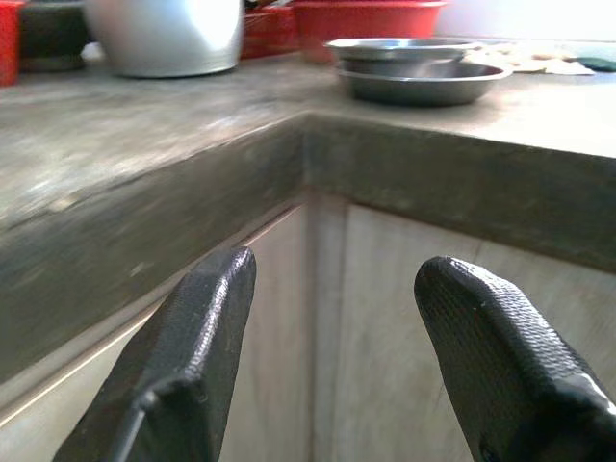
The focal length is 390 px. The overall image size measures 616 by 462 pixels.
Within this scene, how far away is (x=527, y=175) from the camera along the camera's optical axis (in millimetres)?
284

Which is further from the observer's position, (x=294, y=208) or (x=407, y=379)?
(x=407, y=379)

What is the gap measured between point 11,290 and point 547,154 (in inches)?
12.84

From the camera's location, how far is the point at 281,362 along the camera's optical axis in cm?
46.5

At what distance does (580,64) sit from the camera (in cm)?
63.4

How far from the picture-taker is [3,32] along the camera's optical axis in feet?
1.425

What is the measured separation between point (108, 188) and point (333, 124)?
0.665 feet

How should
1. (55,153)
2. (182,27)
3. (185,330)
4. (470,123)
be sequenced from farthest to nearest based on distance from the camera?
1. (182,27)
2. (470,123)
3. (55,153)
4. (185,330)

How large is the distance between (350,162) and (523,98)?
0.224m

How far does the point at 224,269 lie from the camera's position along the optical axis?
8.3 centimetres

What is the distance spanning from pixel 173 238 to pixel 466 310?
0.714 ft

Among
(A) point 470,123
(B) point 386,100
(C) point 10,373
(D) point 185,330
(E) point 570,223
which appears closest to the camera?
(D) point 185,330

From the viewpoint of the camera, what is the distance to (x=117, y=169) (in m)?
0.228

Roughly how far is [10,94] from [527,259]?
54.7cm

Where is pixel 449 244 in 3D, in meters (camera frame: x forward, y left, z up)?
(0.362, -0.127, -0.013)

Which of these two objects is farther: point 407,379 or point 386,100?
point 407,379

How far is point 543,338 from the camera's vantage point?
0.063 metres

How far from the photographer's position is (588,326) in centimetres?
33.7

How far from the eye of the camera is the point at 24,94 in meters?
0.428

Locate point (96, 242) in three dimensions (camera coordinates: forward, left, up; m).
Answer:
(0.208, 0.116, -0.006)

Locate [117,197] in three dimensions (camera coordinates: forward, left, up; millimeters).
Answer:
(212, 107, 18)

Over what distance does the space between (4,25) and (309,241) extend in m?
0.414

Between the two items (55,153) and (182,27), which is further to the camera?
(182,27)
